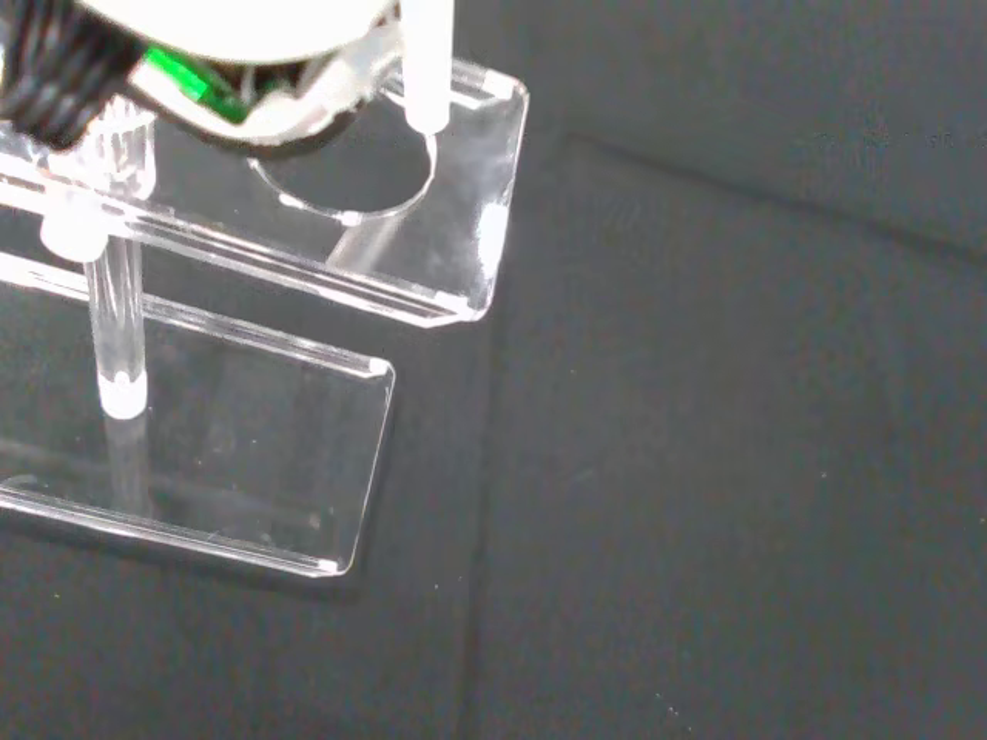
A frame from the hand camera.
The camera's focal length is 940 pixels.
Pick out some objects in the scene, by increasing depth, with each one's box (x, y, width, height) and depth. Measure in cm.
1. clear test tube: [85, 237, 63, 182], 28.1 cm
2. clear acrylic rack: [0, 62, 529, 516], 37.7 cm

